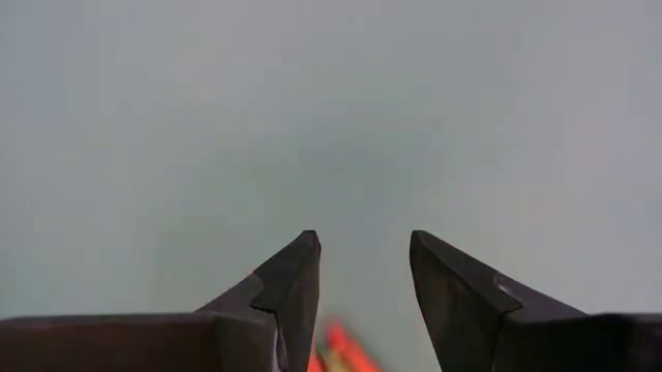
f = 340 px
I'd like the distance from the camera to the spot at pixel (316, 109). (in m) Reply in plain English. It's roughly 0.145 metres from the lens.
What is the distance between the spot at pixel (559, 132) and the spot at pixel (240, 278), measured point to point, in m? Reply in plain English. Around 0.180 metres.
How much is the distance from the spot at pixel (316, 109) to the spot at pixel (338, 345), in m? Reply in plain English. It's about 0.117 metres.
